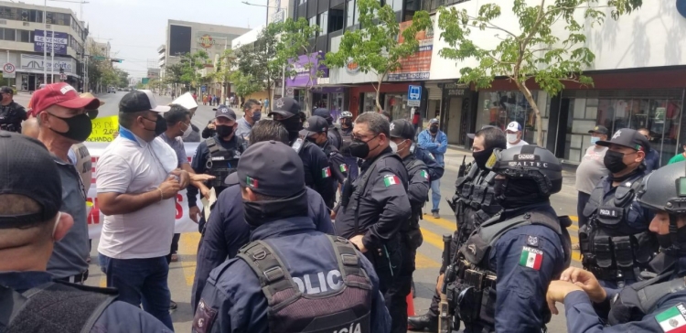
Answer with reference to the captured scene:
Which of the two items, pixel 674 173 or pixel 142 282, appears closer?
pixel 674 173

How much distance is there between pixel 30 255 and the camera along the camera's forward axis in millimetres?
1340

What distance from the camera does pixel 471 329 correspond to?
10.4ft

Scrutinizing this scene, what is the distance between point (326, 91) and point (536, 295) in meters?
41.1

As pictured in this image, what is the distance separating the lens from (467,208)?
16.6 ft

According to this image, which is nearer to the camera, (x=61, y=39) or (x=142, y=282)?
(x=142, y=282)

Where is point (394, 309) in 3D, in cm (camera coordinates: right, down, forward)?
(41, 113, 441)

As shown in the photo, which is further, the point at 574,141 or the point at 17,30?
the point at 17,30

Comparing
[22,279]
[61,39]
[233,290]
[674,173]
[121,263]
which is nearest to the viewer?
[22,279]

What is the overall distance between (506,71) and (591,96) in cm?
423

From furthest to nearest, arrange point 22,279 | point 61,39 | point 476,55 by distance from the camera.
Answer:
1. point 61,39
2. point 476,55
3. point 22,279

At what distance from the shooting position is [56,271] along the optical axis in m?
2.98

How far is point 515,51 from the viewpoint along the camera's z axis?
16.4 metres

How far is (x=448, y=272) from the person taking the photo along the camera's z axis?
359cm

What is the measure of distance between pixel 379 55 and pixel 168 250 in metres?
23.3

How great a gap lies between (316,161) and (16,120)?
311 inches

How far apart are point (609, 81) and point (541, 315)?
17.9 meters

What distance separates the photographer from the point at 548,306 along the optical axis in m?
2.74

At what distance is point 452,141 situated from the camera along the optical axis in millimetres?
28031

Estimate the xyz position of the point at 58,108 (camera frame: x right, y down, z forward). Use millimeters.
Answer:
(-1641, -335, 3221)

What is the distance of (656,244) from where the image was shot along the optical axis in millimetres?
4219

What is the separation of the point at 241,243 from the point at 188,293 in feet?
10.8

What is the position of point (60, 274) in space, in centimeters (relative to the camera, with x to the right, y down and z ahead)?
(-151, 58, 298)
